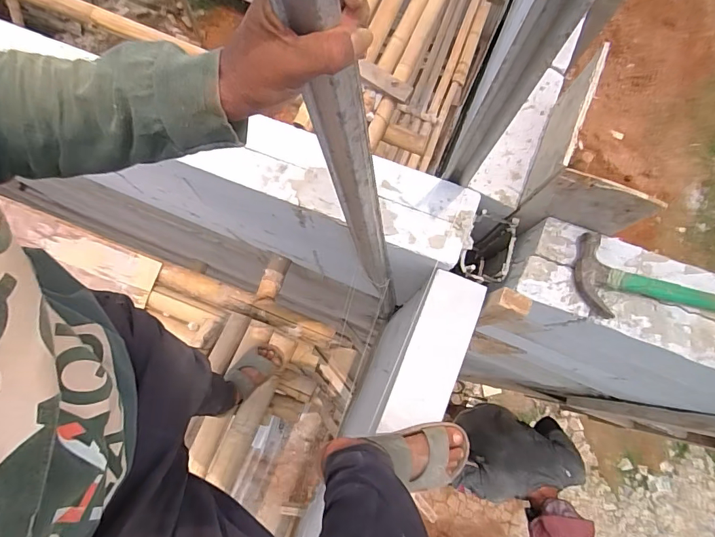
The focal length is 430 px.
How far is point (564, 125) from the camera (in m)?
0.717
